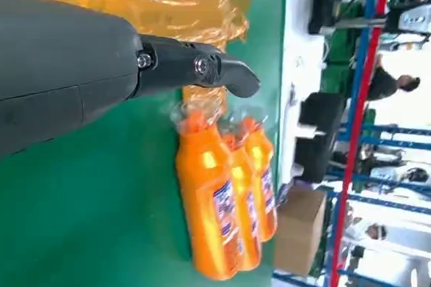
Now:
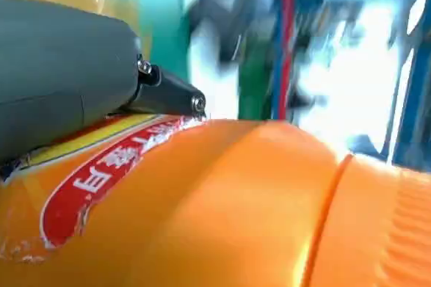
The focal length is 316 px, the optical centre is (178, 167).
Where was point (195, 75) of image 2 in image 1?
[288, 41]
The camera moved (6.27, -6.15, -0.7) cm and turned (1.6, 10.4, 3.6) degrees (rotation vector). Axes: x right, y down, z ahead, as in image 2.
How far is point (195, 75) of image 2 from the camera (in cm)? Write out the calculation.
In image 1: (288, 41)
Lens distortion: small
With the camera's turn undone = (288, 41) rotated by (-1.6, -10.4, -3.6) degrees = (219, 52)
Parallax in x = 219 - 195 = 24 px
Pixels from centre = 219 - 178 = 41 px
Depth = (focal length · move right - pixels from centre · move ahead) / parallax = (316 · 6.27 - 41 · (-0.7)) / 24 = (1981.32 - (-28.7)) / 24 = 2010.02 / 24 = 83.8 cm
